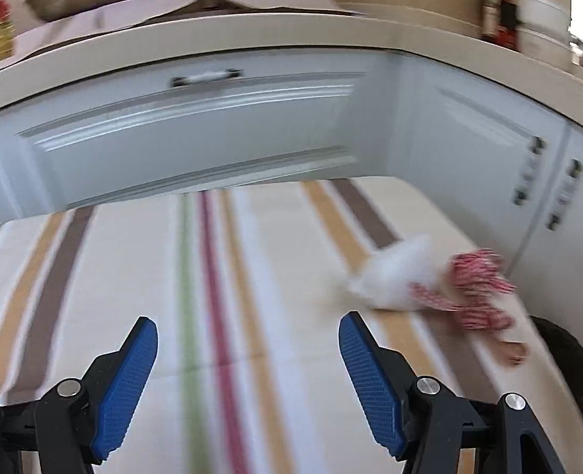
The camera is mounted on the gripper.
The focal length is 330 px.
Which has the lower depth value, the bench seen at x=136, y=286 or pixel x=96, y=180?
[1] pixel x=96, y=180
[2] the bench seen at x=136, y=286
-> [2]
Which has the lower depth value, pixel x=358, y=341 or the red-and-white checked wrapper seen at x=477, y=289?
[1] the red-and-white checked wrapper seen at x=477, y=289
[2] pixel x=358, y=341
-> [2]
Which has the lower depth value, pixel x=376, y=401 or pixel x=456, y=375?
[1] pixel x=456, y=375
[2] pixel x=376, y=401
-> [2]
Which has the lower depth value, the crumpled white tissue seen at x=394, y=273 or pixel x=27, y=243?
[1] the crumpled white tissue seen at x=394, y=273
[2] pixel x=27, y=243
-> [1]
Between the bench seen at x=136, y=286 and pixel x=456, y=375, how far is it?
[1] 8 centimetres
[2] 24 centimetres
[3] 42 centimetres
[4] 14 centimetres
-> [2]
